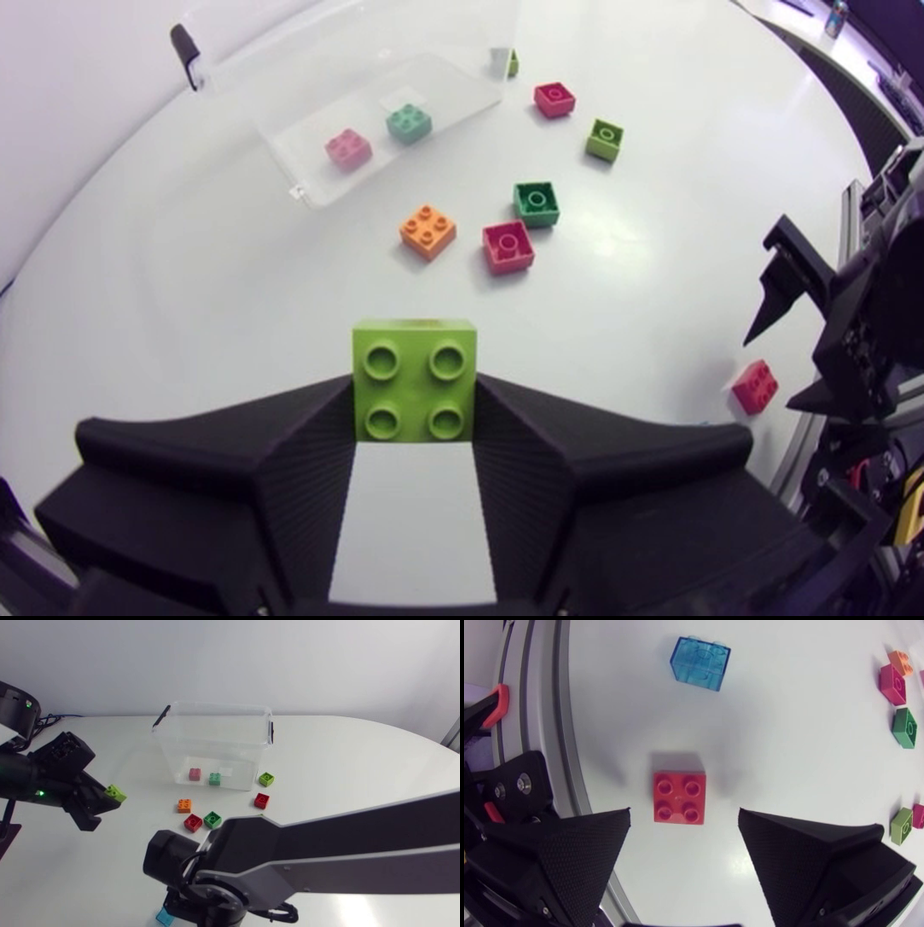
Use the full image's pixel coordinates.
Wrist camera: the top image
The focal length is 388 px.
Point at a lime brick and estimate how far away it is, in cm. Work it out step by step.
Pixel: (414, 380)
Endpoints: (353, 380), (474, 380)
Size in the image = 474 - 353 = 121 px
Real size: about 3.1 cm
Distance from the camera = focal length * real size / size in the image = 388 * 3.1 / 121 = 9.9 cm
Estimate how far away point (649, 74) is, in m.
0.38
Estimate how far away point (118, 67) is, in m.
0.39
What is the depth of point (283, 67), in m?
0.19
